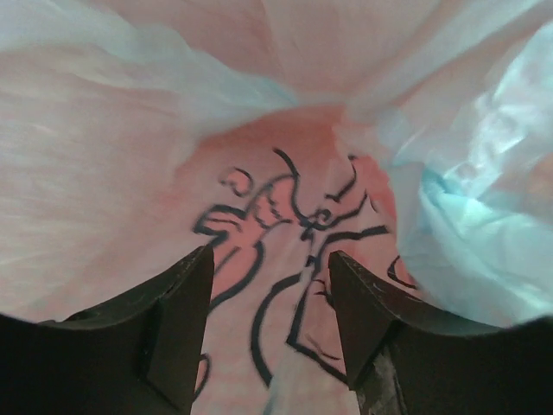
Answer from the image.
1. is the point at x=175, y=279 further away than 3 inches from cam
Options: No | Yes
Yes
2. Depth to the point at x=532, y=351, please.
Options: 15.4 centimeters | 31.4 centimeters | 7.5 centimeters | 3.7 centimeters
3.7 centimeters
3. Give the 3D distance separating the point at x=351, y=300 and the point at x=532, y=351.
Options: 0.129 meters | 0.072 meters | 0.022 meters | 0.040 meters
0.072 meters
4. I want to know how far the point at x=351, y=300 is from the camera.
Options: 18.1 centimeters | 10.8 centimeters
10.8 centimeters
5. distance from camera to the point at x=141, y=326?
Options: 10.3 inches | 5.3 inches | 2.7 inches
2.7 inches
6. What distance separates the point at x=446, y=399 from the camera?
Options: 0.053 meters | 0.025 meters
0.053 meters
